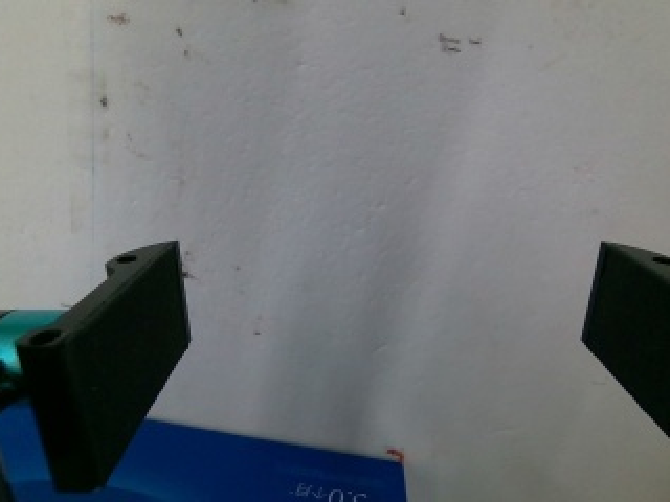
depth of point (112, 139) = 0.186 m
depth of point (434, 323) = 0.202 m
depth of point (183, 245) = 0.197 m
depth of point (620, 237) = 0.188 m
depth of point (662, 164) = 0.178 m
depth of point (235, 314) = 0.205 m
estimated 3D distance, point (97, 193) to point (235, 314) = 0.077 m
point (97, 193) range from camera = 0.192 m
